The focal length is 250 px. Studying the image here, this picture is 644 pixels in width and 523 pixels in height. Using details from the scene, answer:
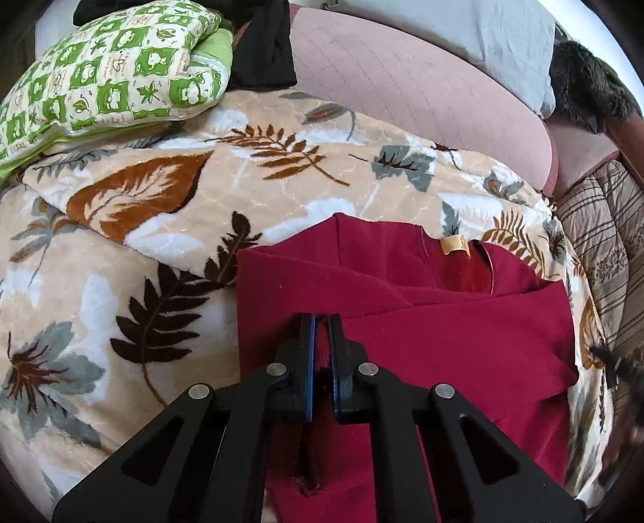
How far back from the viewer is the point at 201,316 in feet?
0.506

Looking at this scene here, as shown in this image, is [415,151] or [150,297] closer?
[150,297]

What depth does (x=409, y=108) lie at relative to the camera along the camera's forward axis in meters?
0.311

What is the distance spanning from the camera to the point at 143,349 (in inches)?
5.06

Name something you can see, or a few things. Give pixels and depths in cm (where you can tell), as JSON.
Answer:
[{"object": "grey pillow", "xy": [503, 44]}, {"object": "dark red garment", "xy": [423, 322], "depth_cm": 14.9}, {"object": "tan label", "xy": [455, 244], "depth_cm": 22.6}, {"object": "black cloth", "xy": [266, 52]}, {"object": "pink cushion", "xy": [403, 89], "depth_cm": 29.4}, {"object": "striped quilt", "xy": [604, 241]}]

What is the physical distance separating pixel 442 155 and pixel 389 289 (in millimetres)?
300

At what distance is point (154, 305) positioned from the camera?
14.7cm

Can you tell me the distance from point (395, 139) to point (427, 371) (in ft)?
1.069

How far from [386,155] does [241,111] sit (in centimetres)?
21.4

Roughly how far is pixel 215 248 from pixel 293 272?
73 millimetres

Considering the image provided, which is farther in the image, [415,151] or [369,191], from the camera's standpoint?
[415,151]

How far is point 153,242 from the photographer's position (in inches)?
6.25

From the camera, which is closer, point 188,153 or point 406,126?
point 188,153

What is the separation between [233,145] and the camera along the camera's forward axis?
0.795ft

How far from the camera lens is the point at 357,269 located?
161 millimetres

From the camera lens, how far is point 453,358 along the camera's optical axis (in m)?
0.144

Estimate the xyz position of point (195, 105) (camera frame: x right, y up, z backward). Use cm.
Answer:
(-13.1, 16.9, -20.0)

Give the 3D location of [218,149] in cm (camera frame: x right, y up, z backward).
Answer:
(-10.5, 12.0, -22.6)
